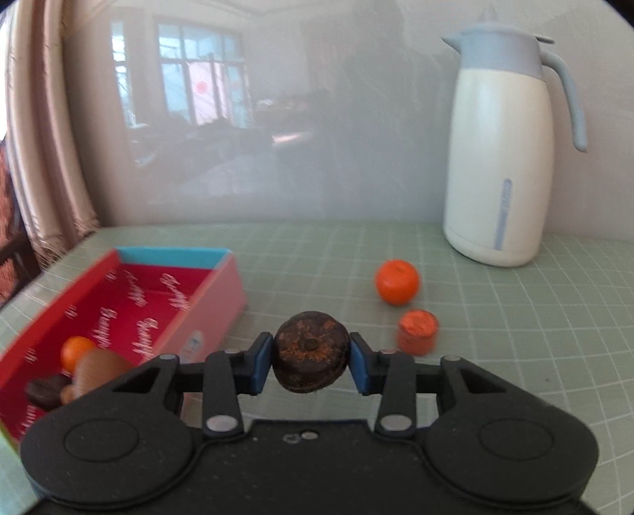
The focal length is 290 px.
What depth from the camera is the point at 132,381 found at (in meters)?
0.070

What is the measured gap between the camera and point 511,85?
19.2 centimetres

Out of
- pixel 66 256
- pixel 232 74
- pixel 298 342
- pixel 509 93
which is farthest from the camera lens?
pixel 66 256

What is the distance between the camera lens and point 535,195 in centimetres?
23.2

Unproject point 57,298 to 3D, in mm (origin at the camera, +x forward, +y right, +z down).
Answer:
(212, -251, 30)

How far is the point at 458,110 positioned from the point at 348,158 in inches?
7.12

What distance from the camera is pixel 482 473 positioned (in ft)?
0.121

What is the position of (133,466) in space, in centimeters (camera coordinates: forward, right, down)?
(3.8, -3.2, 3.6)

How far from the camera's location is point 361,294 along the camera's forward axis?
0.910ft

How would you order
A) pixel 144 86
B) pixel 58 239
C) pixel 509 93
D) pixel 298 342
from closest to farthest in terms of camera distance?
1. pixel 298 342
2. pixel 509 93
3. pixel 144 86
4. pixel 58 239

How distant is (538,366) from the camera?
16.9cm

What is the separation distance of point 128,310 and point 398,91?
429 millimetres

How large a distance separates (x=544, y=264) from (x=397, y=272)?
0.209 meters

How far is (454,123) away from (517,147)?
0.253 feet

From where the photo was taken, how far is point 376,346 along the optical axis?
221mm

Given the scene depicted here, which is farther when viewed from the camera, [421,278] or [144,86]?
[144,86]

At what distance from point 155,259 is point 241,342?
0.456 feet

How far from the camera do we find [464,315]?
0.233 metres

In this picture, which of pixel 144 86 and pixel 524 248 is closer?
pixel 524 248

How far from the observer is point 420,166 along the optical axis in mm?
375

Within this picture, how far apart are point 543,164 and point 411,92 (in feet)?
0.646

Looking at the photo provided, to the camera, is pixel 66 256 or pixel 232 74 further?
pixel 66 256

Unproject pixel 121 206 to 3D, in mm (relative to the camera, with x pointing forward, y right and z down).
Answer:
(570, -438, -145)
